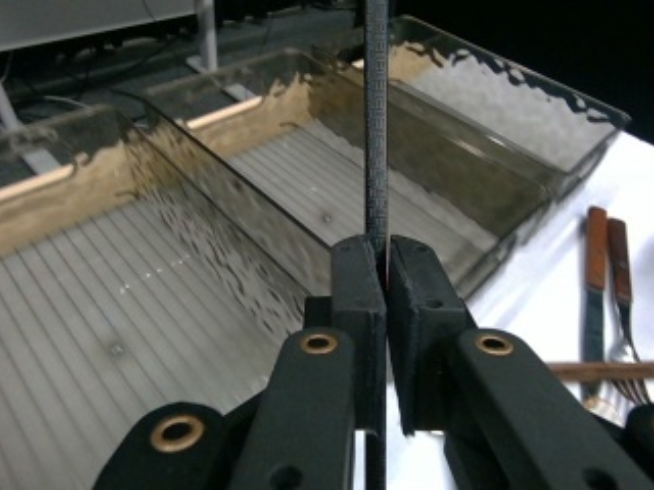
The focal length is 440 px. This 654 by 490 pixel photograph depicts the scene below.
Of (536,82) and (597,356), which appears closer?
(597,356)

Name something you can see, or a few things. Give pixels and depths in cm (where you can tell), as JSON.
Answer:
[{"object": "black chopstick", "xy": [377, 123]}, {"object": "bin", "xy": [90, 337], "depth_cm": 26.5}]

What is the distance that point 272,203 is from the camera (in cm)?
25.4

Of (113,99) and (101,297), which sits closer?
(101,297)

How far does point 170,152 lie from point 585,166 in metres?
0.312

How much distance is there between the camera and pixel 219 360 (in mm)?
265

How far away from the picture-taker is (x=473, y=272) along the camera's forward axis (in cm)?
23.6

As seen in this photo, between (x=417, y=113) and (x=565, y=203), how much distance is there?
16.2 cm

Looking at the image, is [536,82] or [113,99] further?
[113,99]

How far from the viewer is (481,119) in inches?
19.12

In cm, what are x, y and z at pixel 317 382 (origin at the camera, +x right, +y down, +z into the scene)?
(-0.1, 1.9, 6.1)

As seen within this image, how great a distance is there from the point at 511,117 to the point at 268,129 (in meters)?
0.255

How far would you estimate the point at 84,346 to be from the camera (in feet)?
0.856

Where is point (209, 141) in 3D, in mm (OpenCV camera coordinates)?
(-102, -90, 386)

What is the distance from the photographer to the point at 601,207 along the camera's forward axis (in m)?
0.412

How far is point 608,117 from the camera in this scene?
399 millimetres

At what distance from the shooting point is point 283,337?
26.3 cm

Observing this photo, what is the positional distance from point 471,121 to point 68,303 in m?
0.425
